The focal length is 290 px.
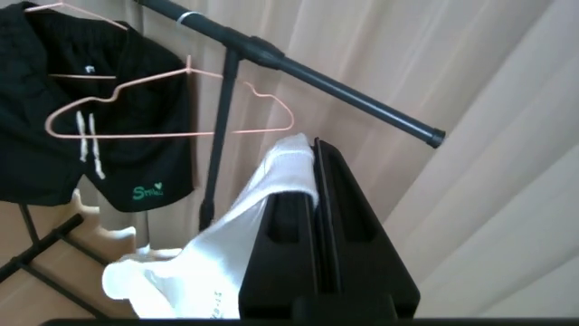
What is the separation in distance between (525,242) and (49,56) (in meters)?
1.095

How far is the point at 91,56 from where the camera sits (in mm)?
613

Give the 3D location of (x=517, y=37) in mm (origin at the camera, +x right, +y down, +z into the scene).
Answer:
(373, -205, 478)

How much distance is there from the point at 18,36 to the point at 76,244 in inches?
42.76

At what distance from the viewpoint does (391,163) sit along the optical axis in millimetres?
716

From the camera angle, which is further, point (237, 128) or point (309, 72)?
point (237, 128)

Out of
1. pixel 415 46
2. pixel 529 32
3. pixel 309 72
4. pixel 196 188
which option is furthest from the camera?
pixel 196 188

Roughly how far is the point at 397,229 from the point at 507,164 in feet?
1.038

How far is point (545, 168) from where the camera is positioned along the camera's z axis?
57.0cm

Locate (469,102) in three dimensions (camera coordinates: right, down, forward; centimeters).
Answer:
(34.5, -11.5, 56.0)

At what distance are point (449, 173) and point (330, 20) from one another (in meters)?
0.420

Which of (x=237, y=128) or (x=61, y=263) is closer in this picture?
(x=237, y=128)

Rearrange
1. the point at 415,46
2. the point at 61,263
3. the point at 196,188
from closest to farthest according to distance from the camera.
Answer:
the point at 415,46 < the point at 196,188 < the point at 61,263

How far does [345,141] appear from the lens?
741 millimetres

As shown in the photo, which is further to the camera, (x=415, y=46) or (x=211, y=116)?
(x=211, y=116)

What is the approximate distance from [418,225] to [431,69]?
408 mm

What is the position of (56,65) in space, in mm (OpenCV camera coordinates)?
(-464, -196, 586)

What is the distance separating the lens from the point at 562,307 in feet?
2.440

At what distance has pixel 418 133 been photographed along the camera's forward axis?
0.367m

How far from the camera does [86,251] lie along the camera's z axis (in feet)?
4.265

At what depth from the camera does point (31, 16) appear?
52.5 centimetres

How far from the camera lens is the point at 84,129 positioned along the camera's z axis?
633 mm

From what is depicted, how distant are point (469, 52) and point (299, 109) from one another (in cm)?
36.9
